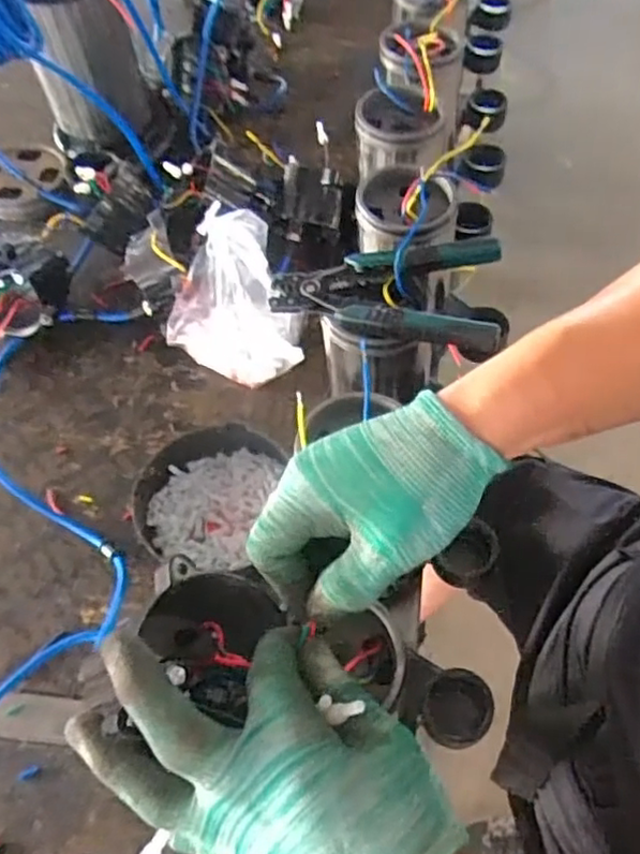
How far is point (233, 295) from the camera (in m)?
0.633
